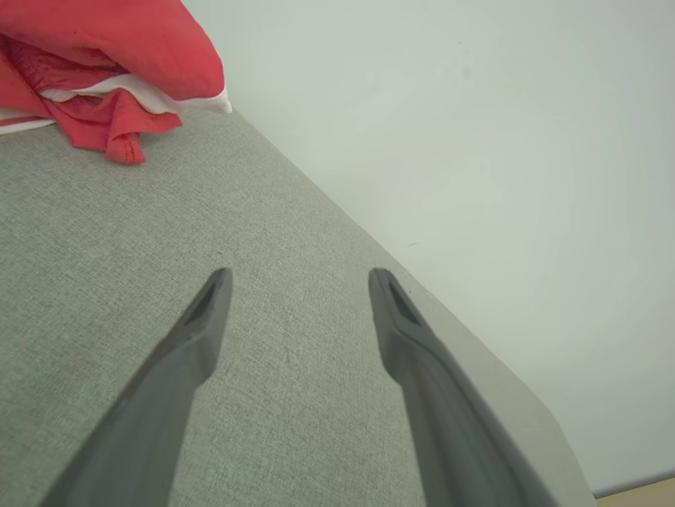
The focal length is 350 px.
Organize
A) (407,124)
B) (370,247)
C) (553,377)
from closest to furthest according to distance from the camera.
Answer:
(370,247) < (407,124) < (553,377)

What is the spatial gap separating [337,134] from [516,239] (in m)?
0.380

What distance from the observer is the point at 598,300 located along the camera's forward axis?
0.748 metres

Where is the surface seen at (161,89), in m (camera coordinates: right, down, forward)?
(-0.108, -0.101, 0.197)

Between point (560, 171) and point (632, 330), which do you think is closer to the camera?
point (560, 171)

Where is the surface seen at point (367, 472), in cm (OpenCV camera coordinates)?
(1.9, 13.9, 22.4)

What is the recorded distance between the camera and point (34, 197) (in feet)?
0.510

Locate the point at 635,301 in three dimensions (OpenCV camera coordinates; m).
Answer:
(0.600, 0.097, 0.751)

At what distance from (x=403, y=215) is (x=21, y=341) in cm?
57.7

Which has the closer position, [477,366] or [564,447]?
[477,366]

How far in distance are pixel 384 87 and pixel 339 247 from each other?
291mm

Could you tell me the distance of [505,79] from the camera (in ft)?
1.686

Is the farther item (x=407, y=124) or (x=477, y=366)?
(x=407, y=124)

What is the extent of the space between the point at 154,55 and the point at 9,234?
117 millimetres

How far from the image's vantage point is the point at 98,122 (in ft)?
0.617

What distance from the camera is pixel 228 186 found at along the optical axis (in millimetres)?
278

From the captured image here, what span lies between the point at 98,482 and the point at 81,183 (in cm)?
18.6

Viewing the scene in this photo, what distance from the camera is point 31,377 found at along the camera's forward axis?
0.125 m

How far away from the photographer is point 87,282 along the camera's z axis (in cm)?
15.6

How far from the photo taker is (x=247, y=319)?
0.214 metres

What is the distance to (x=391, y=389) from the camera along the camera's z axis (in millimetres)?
283

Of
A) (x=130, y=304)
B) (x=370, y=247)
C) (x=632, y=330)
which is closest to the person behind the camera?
(x=130, y=304)

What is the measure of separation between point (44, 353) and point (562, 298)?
84.2cm
